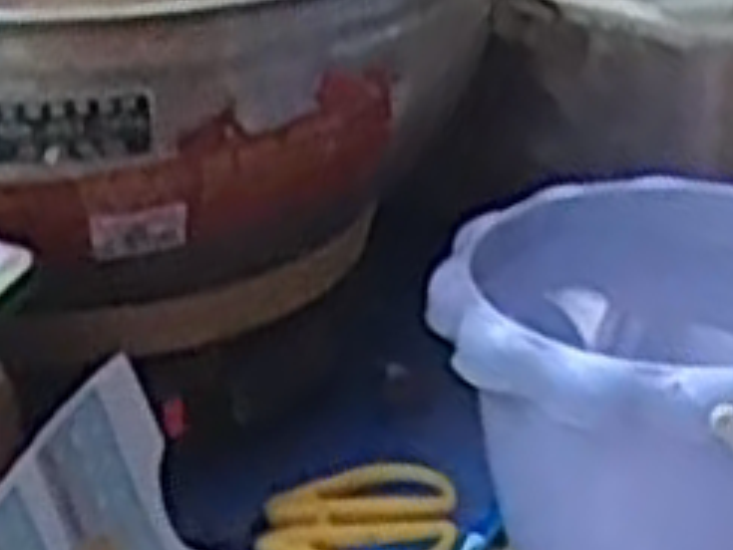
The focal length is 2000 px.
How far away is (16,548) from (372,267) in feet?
0.789

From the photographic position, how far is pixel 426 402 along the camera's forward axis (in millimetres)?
760

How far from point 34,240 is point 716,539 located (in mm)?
220

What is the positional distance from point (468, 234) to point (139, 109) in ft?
0.389

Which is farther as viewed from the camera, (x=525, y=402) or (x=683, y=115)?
(x=683, y=115)

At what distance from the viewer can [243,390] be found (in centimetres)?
71.2

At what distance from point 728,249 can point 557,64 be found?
15.3 cm

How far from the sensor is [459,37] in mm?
703

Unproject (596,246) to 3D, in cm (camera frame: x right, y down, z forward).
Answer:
(8.0, -1.0, 69.4)

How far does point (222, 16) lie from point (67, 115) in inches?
2.03

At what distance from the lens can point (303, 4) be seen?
59.1 cm

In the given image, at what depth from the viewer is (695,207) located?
2.239 ft

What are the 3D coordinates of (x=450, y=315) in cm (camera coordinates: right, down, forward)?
(2.5, 1.2, 60.9)

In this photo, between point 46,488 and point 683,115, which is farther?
point 683,115

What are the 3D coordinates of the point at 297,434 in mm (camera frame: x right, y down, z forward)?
(-24, 58, 730)

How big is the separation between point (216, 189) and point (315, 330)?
14.0 centimetres

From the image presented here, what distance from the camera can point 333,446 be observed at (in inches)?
29.23

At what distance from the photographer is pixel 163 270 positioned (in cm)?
64.1

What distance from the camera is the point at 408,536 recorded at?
666 millimetres

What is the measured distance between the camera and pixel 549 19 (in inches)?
31.36
